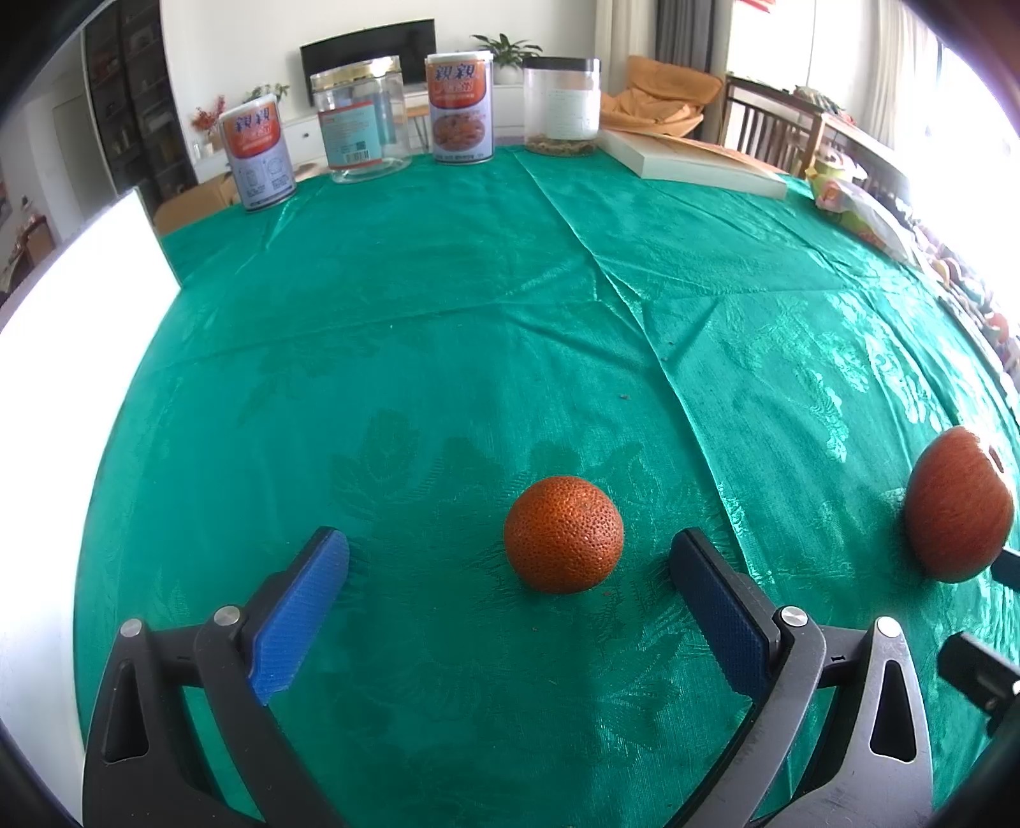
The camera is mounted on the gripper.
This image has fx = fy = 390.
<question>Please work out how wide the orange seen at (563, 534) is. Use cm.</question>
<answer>Roughly 3.0 centimeters</answer>
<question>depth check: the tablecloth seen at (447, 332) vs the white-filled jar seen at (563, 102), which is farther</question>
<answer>The white-filled jar</answer>
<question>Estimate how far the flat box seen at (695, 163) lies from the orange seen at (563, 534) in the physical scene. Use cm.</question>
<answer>Roughly 39.2 centimeters</answer>
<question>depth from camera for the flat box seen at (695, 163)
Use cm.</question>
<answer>Roughly 29.5 centimeters</answer>
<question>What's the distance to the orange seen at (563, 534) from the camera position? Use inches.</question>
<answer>Roughly 3.5 inches</answer>
